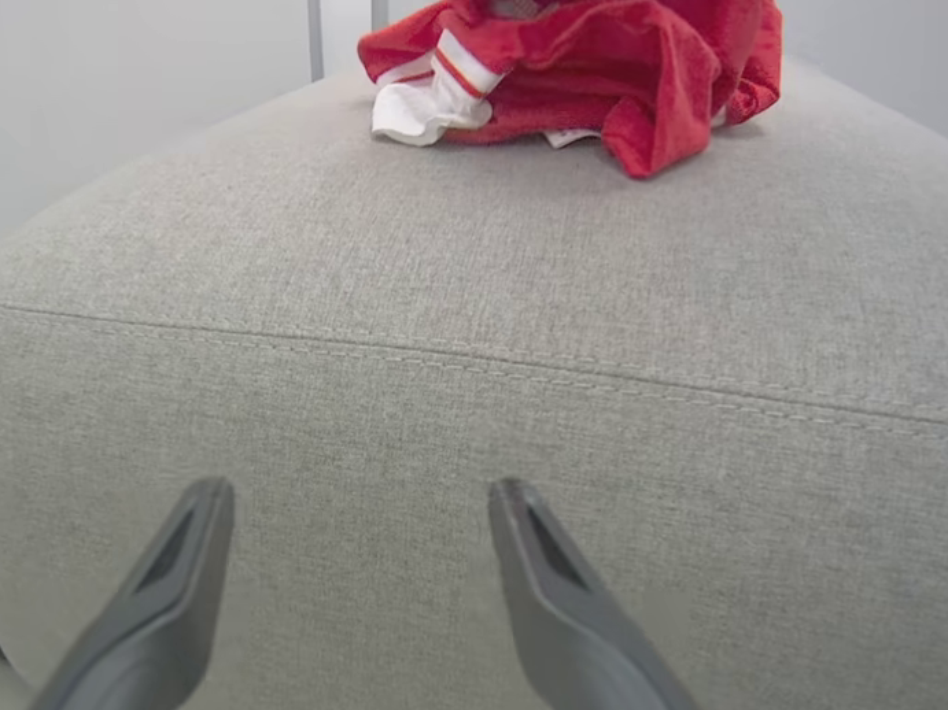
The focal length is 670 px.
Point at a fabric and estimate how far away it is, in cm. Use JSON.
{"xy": [634, 58], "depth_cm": 26.3}
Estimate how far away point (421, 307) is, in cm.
22.7
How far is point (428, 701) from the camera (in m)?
0.26
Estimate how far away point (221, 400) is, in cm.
23.5
